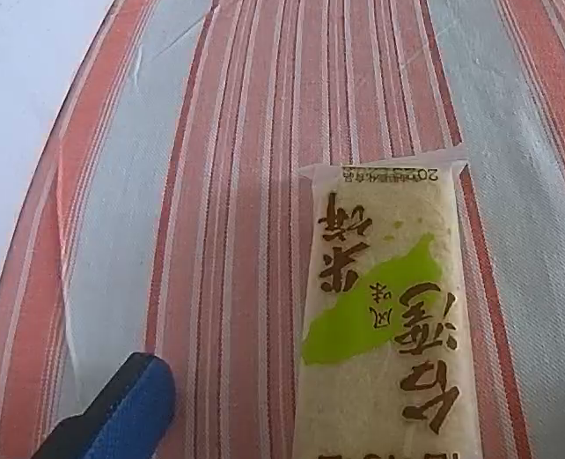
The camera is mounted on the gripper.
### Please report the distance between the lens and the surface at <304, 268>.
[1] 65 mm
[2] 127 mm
[2] 127 mm

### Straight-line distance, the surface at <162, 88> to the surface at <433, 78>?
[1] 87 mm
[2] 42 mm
[1] 87 mm

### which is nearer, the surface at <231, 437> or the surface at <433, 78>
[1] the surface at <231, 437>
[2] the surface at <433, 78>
[1] the surface at <231, 437>

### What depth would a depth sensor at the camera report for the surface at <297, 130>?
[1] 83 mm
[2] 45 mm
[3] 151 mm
[3] 151 mm

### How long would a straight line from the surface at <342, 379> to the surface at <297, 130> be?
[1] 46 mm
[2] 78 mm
[2] 78 mm

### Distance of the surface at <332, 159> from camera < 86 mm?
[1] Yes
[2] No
[2] No

